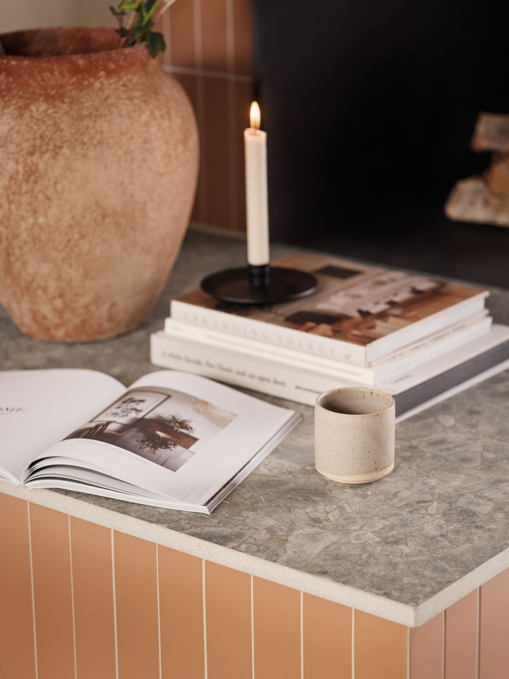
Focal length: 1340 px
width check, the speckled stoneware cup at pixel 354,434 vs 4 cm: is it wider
yes
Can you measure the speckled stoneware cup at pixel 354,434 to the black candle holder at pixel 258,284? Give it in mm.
~349 mm
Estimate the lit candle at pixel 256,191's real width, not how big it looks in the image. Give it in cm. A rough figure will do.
~2 cm
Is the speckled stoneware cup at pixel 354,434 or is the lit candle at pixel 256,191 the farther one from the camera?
the lit candle
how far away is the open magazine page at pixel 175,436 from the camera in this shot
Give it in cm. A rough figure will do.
~132 cm
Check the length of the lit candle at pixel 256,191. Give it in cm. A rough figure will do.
~18 cm
